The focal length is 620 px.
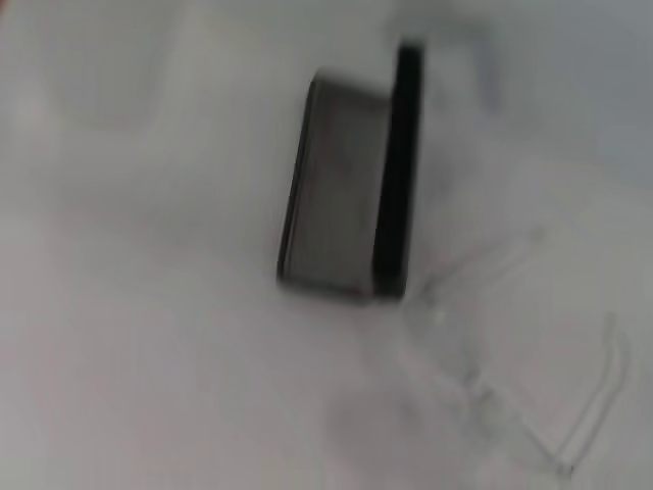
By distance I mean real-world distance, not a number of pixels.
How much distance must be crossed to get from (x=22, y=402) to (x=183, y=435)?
8.7cm

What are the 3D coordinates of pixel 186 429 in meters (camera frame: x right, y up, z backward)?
(-0.084, -0.105, -0.356)

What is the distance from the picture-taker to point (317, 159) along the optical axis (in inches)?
16.99

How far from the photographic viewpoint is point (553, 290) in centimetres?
46.9

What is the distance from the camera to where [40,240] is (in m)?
0.36

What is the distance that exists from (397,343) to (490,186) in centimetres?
15.2

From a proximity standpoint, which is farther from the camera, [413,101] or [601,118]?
[601,118]

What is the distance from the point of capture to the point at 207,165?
0.41 metres

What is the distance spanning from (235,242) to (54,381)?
13.1 centimetres

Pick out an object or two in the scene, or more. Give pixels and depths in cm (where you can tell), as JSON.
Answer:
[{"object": "case", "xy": [347, 188], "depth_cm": 43.3}, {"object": "clear glasses", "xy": [510, 424]}]

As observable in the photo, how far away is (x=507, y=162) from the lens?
1.617 feet

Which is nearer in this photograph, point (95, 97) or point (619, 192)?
point (95, 97)

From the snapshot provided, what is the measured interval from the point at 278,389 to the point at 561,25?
0.42 m

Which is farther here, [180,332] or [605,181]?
[605,181]

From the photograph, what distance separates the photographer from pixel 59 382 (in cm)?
34.3

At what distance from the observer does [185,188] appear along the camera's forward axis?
1.310 feet

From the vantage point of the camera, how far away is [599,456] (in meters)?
0.44

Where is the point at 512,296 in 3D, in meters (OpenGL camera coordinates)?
(0.132, -0.037, -0.456)
